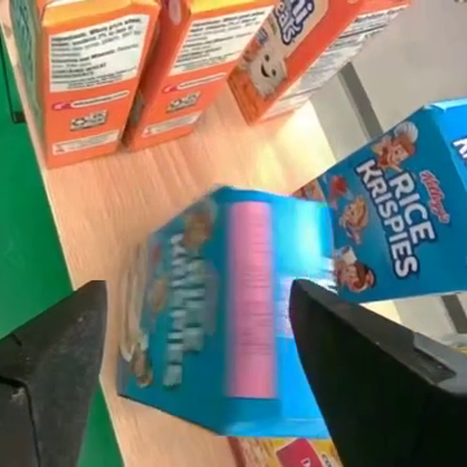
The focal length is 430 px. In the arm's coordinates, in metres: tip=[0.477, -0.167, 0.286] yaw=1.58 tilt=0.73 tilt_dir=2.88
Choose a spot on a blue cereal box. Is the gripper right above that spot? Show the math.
Blue cereal box: at (446, 221)
Where the gripper would land: (178, 323)
Gap right in the picture: about 0.108 m
Gap up in the picture: about 0.043 m
Picture right, in the arm's axes = (cos(yaw), sin(yaw)) = (cos(1.58), sin(1.58)) = (-0.009, 1.000)
Picture up, in the arm's axes = (-sin(yaw), cos(yaw)) = (-1.000, -0.009)
Move = gap right * picture right + gap up * picture up = 0.108 * (-0.009, 1.000) + 0.043 * (-1.000, -0.009) = (-0.044, 0.108) m
Target = tip + move = (0.477, -0.167) + (-0.044, 0.108) = (0.433, -0.059) m
Distance to move = sqrt((-0.044)^2 + 0.108^2) = 0.117 m
Lined up (within 0.02 m)? 0.117 >= 0.02, so no
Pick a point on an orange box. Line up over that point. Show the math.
Orange box: at (83, 38)
Where the gripper would land: (178, 323)
Gap right in the picture: about -0.038 m
Gap up in the picture: about 0.091 m
Picture right, in the arm's axes = (cos(yaw), sin(yaw)) = (cos(1.58), sin(1.58)) = (-0.009, 1.000)
Picture up, in the arm's axes = (-sin(yaw), cos(yaw)) = (-1.000, -0.009)
Move = gap right * picture right + gap up * picture up = -0.038 * (-0.009, 1.000) + 0.091 * (-1.000, -0.009) = (-0.091, -0.039) m
Target = tip + move = (0.477, -0.167) + (-0.091, -0.039) = (0.386, -0.206) m
Distance to move = sqrt((-0.091)^2 + (-0.039)^2) = 0.099 m
Lined up before the move (within 0.02 m)? 0.099 >= 0.02, so no
